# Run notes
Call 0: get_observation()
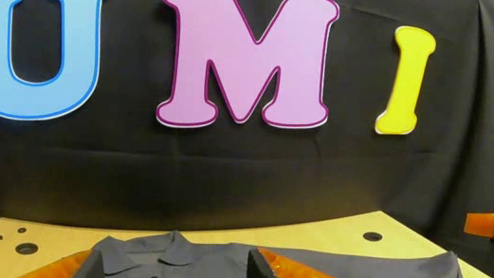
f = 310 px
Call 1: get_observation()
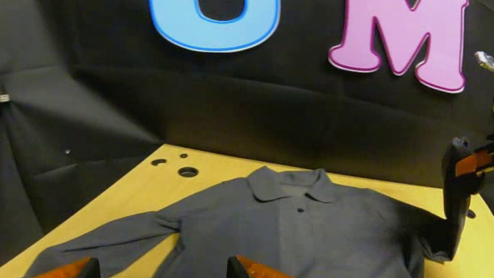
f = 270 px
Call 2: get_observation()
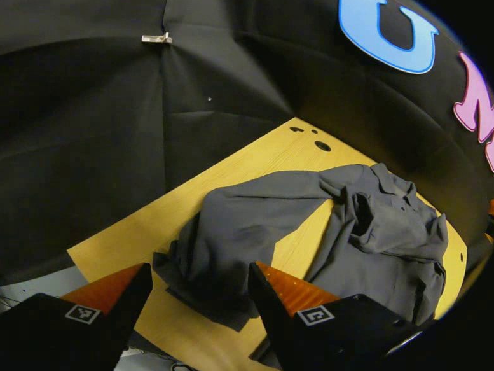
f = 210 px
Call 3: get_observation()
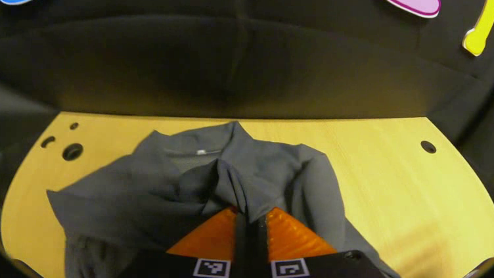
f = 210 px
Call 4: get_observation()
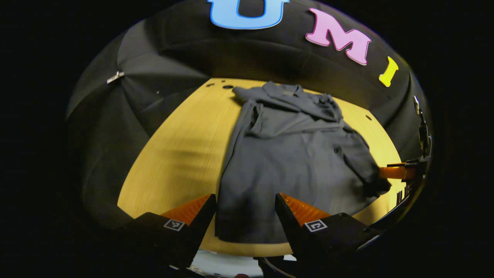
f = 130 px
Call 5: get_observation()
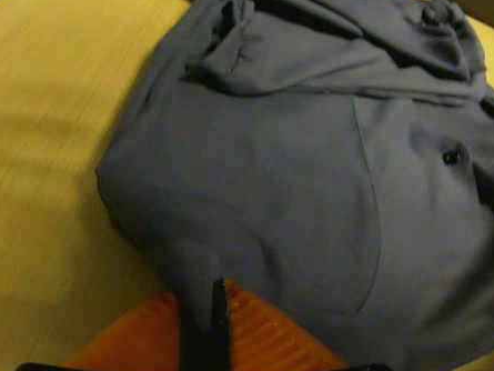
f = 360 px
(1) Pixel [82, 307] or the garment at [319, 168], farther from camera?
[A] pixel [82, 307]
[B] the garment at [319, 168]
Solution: B
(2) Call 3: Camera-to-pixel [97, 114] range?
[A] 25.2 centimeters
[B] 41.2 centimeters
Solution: B
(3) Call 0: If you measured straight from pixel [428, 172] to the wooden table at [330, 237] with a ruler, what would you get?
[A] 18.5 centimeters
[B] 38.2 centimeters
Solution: B
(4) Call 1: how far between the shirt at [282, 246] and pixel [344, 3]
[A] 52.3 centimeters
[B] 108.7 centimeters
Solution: A
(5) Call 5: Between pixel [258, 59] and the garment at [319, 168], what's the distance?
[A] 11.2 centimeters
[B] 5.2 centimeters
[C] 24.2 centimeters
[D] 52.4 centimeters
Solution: A
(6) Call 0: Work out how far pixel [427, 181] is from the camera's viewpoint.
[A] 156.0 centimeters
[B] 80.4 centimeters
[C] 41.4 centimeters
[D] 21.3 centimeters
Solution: B
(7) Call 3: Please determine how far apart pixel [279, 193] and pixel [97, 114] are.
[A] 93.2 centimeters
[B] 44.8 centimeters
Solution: B
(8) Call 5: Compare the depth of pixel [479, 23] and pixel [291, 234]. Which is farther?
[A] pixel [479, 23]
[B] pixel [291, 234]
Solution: A
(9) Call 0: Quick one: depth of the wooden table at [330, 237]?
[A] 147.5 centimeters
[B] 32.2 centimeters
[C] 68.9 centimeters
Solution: C
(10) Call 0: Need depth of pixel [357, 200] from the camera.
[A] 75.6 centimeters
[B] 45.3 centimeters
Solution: A
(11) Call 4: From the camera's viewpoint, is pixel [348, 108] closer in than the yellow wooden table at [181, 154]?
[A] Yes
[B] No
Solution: B
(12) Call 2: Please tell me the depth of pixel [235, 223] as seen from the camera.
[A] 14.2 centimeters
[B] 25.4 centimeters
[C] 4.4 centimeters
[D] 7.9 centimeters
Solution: B
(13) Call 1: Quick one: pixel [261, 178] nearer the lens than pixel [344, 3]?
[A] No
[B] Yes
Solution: A
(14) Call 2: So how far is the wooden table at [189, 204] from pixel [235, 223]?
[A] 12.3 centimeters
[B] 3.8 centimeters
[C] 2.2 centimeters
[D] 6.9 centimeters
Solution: D
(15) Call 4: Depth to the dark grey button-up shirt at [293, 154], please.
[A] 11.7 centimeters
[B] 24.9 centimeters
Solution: B
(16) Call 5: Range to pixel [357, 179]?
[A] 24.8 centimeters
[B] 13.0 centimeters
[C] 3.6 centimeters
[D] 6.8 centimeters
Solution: A
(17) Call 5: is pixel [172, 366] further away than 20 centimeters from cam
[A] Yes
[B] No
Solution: B
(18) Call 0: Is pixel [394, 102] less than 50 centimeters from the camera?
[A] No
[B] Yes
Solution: A
